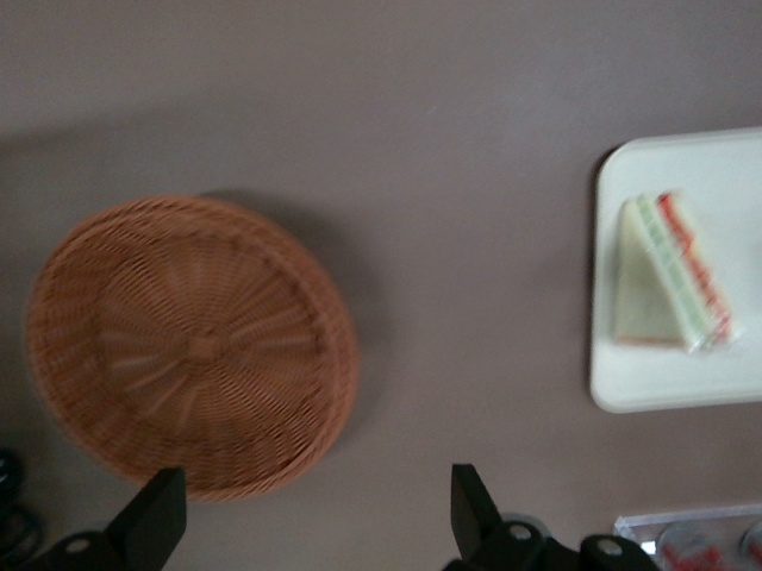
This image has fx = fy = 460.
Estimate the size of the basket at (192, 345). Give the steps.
Physical span ≈ 28.8 cm
Opposite edges: (56, 249), (330, 443)
Apparent span = sqrt((330 - 56)^2 + (443 - 249)^2) = 336 px
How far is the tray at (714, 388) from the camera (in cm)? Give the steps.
Physical span ≈ 27.1 cm
Opposite edges: (675, 136), (675, 407)
Apparent span = 407 - 136 = 271 px
Distance from the camera = focal length * physical span / apparent span = 460 * 27.1 / 271 = 46.0 cm
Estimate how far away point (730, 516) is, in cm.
51.6
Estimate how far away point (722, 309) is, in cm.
34.2
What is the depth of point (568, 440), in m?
0.491
